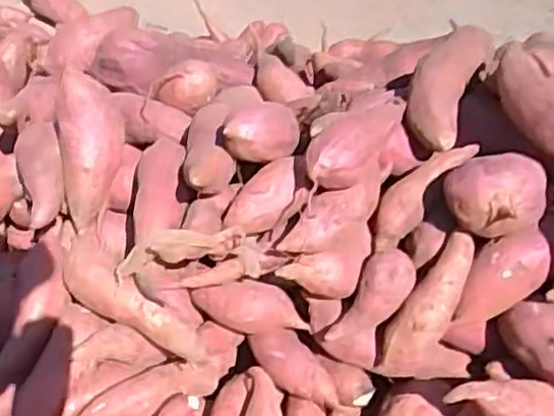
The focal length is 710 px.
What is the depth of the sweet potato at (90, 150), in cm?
71.6
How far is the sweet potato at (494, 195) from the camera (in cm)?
59.9
